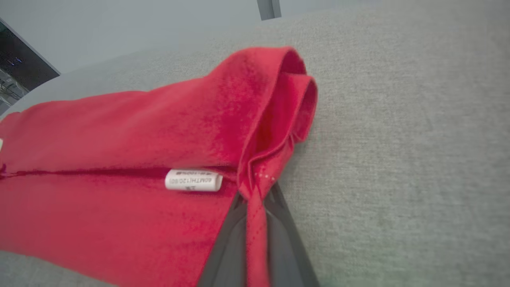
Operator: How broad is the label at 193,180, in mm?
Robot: 11 millimetres
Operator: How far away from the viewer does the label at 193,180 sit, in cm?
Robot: 9.6 centimetres
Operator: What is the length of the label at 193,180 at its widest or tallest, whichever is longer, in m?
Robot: 0.029 metres
